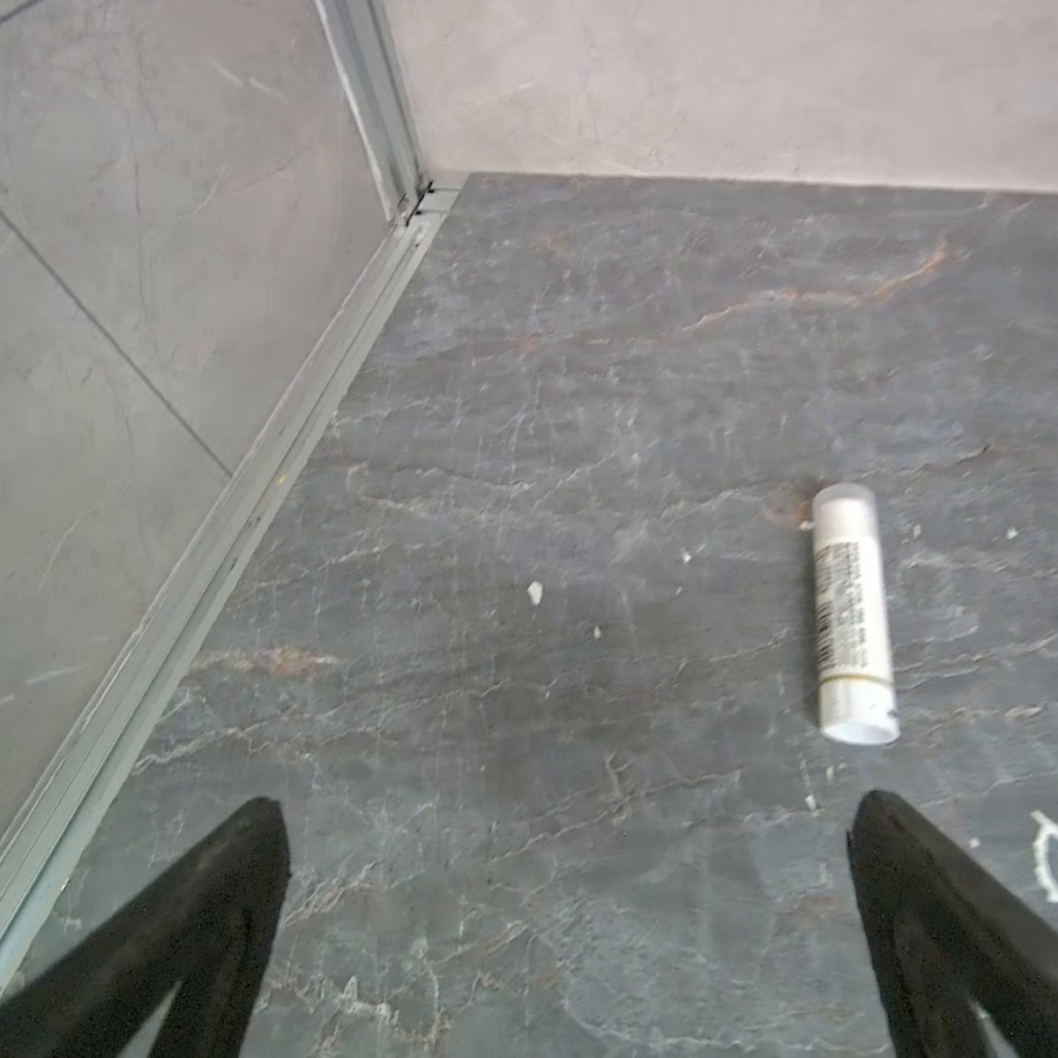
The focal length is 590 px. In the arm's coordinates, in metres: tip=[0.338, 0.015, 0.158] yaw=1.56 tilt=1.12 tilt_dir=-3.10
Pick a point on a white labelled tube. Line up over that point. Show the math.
White labelled tube: at (852, 613)
Where the gripper would land: (604, 918)
Gap right in the image ≈ 0.101 m
Gap up in the image ≈ 0.089 m
Image right, in the arm's axes = (cos(yaw), sin(yaw)) = (cos(1.56), sin(1.56)) = (0.011, 1.000)
Image up, in the arm's axes = (-sin(yaw), cos(yaw)) = (-1.000, 0.011)
Move = gap right * image right + gap up * image up = 0.101 * (0.011, 1.000) + 0.089 * (-1.000, 0.011) = (-0.088, 0.102) m
New position = tip + move = (0.338, 0.015) + (-0.088, 0.102) = (0.250, 0.117) m
Distance to move = sqrt((-0.088)^2 + 0.102^2) = 0.135 m
Already lined up (within 0.02 m)? 0.135 >= 0.02, so no
